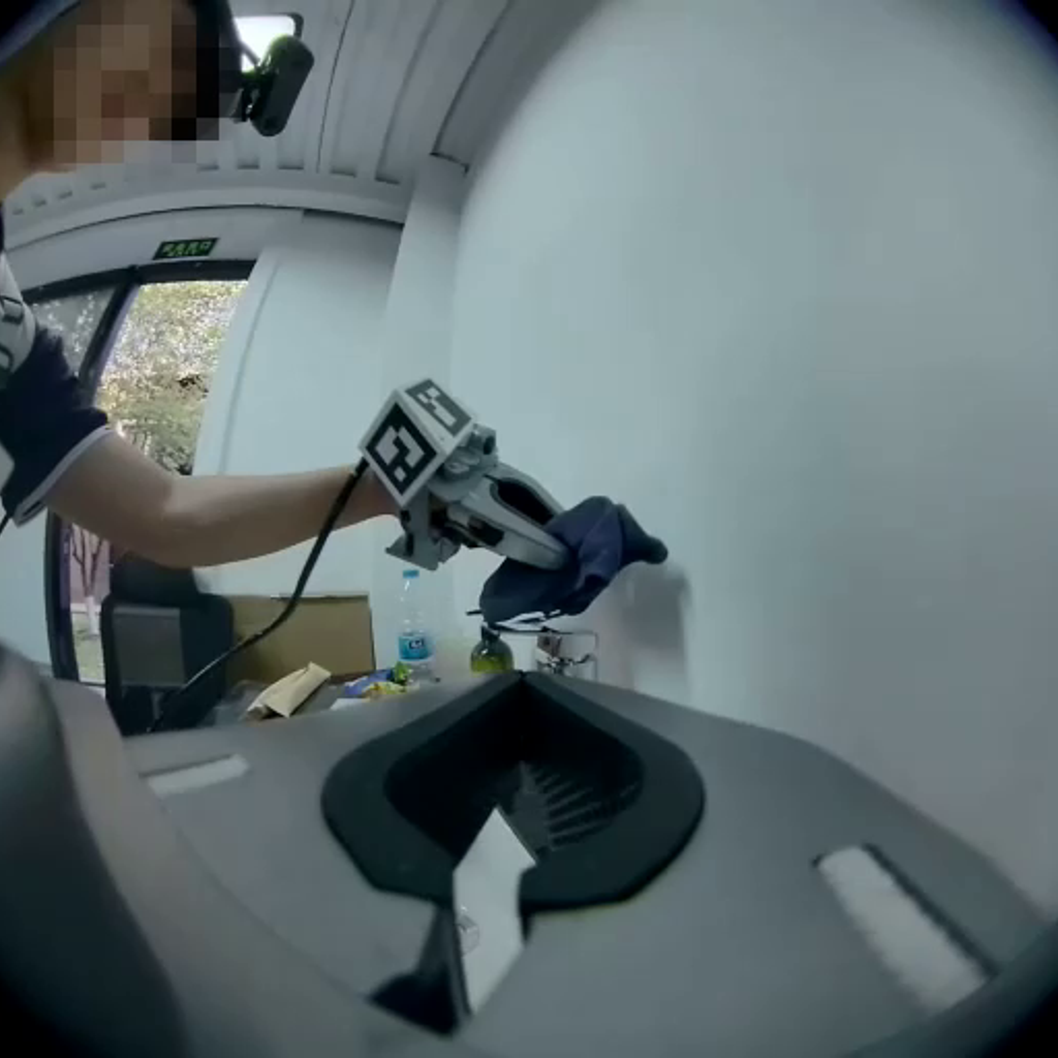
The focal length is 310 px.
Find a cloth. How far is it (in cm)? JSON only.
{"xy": [598, 530], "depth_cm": 22.9}
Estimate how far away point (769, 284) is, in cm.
15.5
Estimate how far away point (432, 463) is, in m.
0.21
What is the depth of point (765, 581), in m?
0.18
